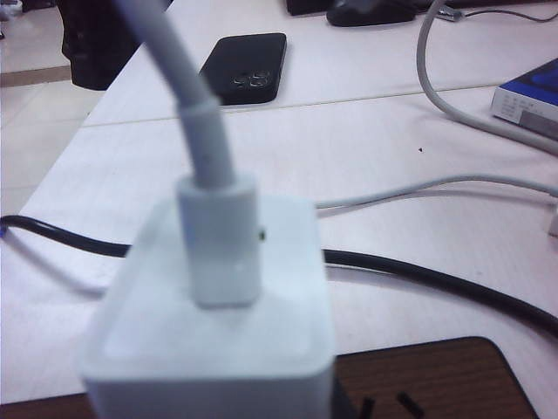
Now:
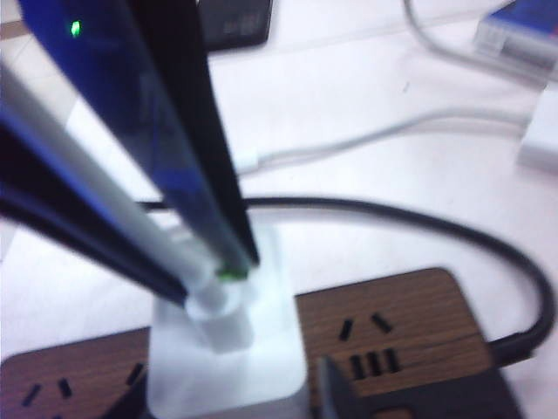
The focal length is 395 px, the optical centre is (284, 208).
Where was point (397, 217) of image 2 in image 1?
[417, 280]
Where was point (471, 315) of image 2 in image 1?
[522, 402]
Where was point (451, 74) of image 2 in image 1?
[468, 140]
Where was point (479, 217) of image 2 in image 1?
[511, 287]
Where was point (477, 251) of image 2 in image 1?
[513, 326]
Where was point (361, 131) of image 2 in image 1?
[375, 188]
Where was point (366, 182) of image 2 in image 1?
[382, 239]
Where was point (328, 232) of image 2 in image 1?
[338, 292]
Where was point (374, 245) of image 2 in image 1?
[392, 311]
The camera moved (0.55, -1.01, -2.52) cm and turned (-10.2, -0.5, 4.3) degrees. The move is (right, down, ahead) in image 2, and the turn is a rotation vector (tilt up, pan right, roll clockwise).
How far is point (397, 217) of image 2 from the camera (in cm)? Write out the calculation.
Same point in image 1: (417, 280)
Lens distortion: small
Corrected for the turn = (417, 280) rotated by (10.2, 0.5, -4.3) degrees = (421, 199)
Disparity in x = 421 - 397 = 24 px
Pixels from centre = 421 - 284 = 137 px
Depth = (focal length × move right - pixels from centre × move ahead) / disparity = (395 × 0.55 - 137 × (-2.52)) / 24 = (217.25 - (-345.24)) / 24 = 562.49 / 24 = 23.4 cm
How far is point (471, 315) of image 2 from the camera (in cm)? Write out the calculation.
Same point in image 1: (522, 402)
Lens distortion: small
Corrected for the turn = (522, 402) rotated by (10.2, 0.5, -4.3) degrees = (522, 305)
Disparity in x = 522 - 471 = 51 px
Pixels from centre = 522 - 284 = 238 px
Depth = (focal length × move right - pixels from centre × move ahead) / disparity = (395 × 0.55 - 238 × (-2.52)) / 51 = (217.25 - (-599.76)) / 51 = 817.01 / 51 = 16.0 cm
